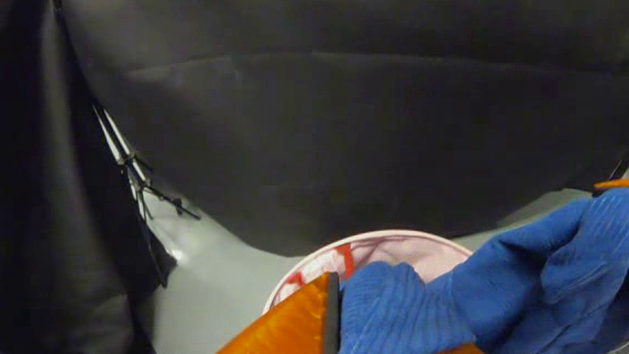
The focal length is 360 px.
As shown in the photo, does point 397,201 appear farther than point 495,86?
Yes

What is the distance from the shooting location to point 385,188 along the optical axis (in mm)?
732

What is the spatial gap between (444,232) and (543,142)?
1.147ft

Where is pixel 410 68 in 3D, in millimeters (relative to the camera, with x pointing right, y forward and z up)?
(158, 538, 201)

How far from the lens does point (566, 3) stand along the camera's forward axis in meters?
0.417

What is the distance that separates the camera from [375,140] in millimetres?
643

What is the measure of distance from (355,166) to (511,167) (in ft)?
1.091

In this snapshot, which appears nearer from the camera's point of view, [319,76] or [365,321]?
[365,321]

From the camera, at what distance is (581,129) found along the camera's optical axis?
54.6 centimetres

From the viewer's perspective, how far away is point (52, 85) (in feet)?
1.616

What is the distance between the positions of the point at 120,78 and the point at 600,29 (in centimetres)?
92.9

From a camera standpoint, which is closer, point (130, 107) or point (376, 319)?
point (376, 319)

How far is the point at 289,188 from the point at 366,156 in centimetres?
18.3

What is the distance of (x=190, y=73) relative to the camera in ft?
1.895

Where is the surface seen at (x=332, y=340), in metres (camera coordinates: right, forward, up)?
(0.004, 0.102, -0.060)

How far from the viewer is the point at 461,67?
528mm

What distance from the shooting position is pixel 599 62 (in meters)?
0.462
